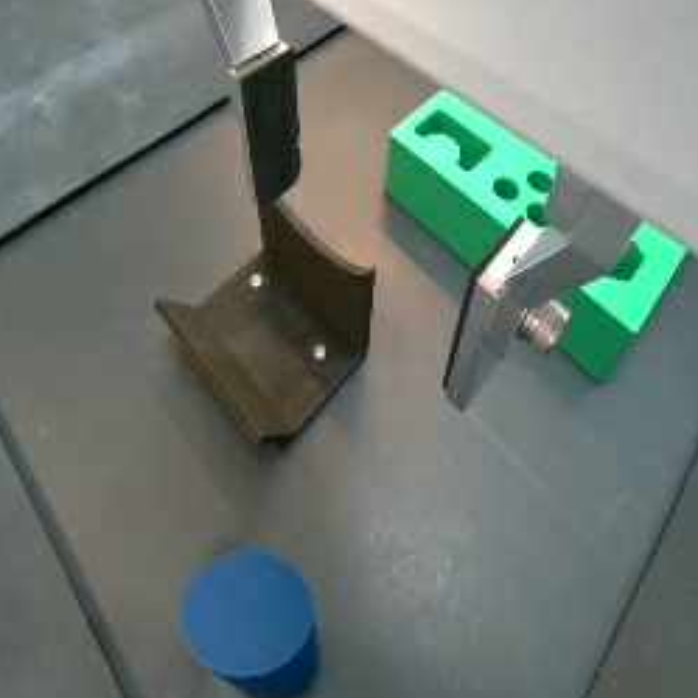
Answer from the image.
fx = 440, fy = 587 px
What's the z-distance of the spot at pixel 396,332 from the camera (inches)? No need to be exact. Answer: 14 in.
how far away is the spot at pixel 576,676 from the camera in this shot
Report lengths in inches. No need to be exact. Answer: 10 in.
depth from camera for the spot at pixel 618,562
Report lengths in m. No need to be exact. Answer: 0.28 m from the camera.
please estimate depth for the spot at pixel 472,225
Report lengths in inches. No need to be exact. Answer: 14 in, roughly.
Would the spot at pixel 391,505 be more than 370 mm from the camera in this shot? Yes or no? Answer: No
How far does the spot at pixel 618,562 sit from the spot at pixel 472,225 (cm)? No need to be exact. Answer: I'd say 21 cm.
